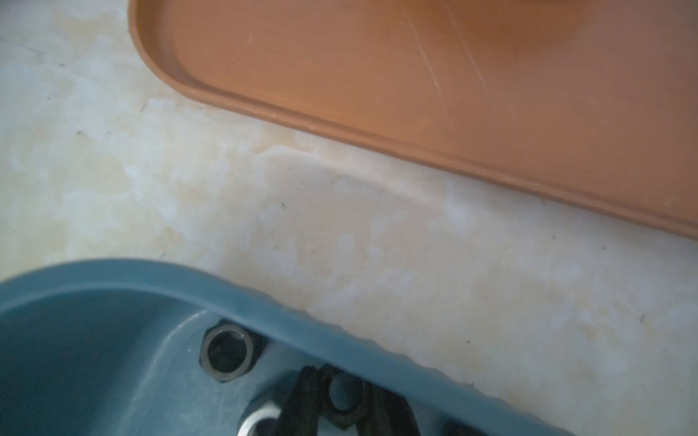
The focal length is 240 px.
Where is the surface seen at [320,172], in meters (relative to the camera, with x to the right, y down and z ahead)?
(-0.012, -0.026, 0.117)

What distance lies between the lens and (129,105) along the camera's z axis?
0.112 m

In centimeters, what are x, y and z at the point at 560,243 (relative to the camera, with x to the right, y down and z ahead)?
(11.1, 0.6, 12.5)

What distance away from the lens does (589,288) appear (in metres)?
0.125

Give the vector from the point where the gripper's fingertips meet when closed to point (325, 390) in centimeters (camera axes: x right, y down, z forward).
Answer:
(-0.9, 1.0, 0.5)

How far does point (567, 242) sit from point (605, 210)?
0.072 ft

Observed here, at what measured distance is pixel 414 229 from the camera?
0.392 feet

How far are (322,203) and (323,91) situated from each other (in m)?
0.050

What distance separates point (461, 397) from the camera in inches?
2.10

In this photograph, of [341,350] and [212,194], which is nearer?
[341,350]

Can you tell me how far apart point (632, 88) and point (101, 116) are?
0.268 m

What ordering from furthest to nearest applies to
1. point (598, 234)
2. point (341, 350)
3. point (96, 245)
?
1. point (598, 234)
2. point (96, 245)
3. point (341, 350)

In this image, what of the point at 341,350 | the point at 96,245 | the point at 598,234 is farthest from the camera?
the point at 598,234

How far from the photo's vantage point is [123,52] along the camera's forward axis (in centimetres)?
11.4

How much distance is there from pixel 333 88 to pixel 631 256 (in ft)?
0.571

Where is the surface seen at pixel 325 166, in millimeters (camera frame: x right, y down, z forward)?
(-9, -29, 118)

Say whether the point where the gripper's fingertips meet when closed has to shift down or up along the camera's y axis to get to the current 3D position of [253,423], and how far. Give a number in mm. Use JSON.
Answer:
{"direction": "down", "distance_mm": 20}

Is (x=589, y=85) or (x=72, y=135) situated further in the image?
(x=589, y=85)

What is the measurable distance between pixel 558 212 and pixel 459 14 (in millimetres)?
109

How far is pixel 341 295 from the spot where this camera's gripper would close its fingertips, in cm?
3.0

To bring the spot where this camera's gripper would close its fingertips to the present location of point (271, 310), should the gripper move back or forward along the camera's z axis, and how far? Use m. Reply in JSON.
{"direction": "back", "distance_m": 0.043}

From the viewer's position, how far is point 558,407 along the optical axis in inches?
4.68

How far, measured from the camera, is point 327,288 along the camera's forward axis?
0.114 metres

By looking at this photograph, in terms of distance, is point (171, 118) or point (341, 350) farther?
point (171, 118)

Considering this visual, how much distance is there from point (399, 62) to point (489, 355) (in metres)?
0.141

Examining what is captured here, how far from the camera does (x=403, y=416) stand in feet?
0.220

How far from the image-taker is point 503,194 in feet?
0.407
